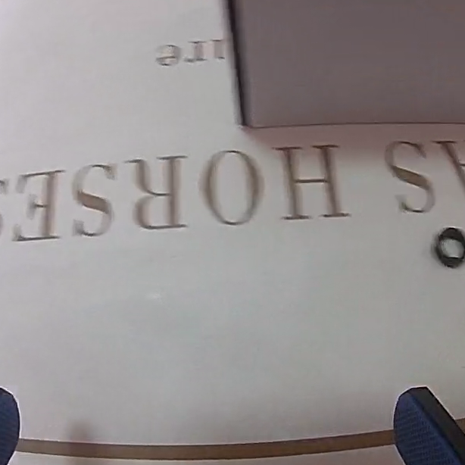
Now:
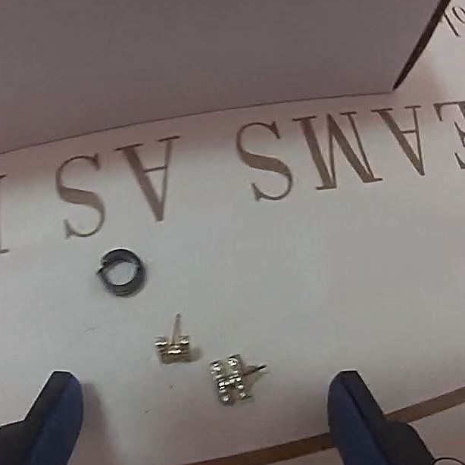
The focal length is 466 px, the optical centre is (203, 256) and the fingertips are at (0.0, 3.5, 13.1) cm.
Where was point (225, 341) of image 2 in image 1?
out of view
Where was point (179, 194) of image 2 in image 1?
out of view
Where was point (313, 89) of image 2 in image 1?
out of view
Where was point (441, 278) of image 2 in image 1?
out of view
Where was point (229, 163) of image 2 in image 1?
out of view
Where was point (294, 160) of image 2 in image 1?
out of view
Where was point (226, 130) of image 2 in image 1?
out of view
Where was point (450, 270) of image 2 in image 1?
out of view
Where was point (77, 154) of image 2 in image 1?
[402, 139]
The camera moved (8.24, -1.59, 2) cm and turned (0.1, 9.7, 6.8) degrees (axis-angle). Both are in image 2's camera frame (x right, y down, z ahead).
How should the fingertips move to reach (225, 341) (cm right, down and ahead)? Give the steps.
In image 1: out of view, so can't triangulate
Depth ≈ 13.0 cm
Right of the camera = (x - centre x) * depth / focal length = (225 - 203) * 13.0 / 466 = 0.6 cm
Down from the camera = (y - centre y) * depth / focal length = (341 - 256) * 13.0 / 466 = 2.4 cm
Offset = (right, down, depth) - fingertips = (0.6, 2.4, 13.0) - (0.0, 3.5, 13.1) = (0.6, -1.1, -0.1) cm
Would the fingertips close on that exact spot? maybe
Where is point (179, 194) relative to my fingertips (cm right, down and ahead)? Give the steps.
In image 1: out of view, so can't triangulate
Depth ≈ 14.3 cm
Right of the camera = (x - centre x) * depth / focal length = (179 - 203) * 14.3 / 466 = -0.7 cm
Down from the camera = (y - centre y) * depth / focal length = (194 - 256) * 14.3 / 466 = -1.9 cm
Offset = (right, down, depth) - fingertips = (-0.7, -1.9, 14.3) - (0.0, 3.5, 13.1) = (-0.7, -5.4, 1.2) cm
Would the fingertips close on that exact spot? no
